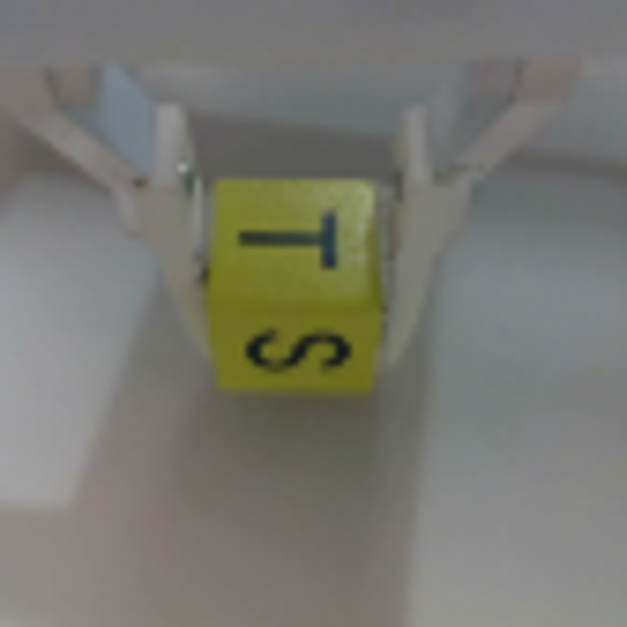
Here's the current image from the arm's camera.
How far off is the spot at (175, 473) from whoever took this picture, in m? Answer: 0.185 m
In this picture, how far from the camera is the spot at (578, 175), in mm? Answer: 225 mm
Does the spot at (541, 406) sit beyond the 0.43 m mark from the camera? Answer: nope
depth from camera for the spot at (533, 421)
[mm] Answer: 188 mm
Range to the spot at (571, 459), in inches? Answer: 7.2 in
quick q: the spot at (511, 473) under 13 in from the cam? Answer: yep
